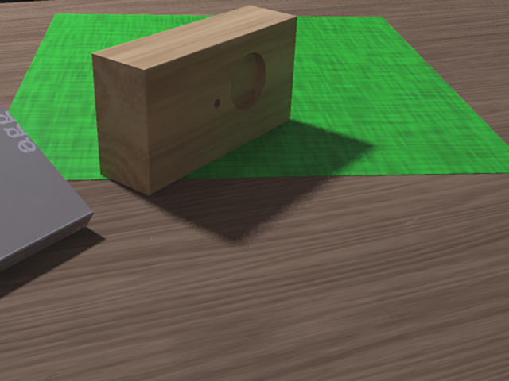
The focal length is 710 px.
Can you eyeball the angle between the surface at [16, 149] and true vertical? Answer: approx. 58°
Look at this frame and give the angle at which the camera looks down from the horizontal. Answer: approx. 29°
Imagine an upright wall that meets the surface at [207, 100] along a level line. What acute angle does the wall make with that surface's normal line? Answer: approx. 90°
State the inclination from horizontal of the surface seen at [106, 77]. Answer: approx. 90°
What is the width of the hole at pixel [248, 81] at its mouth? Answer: approx. 1.2 inches
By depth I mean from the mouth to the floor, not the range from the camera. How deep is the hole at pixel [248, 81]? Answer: approx. 0.2 inches
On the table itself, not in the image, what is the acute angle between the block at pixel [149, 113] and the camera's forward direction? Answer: approx. 35°
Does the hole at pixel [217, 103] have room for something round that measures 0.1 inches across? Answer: yes
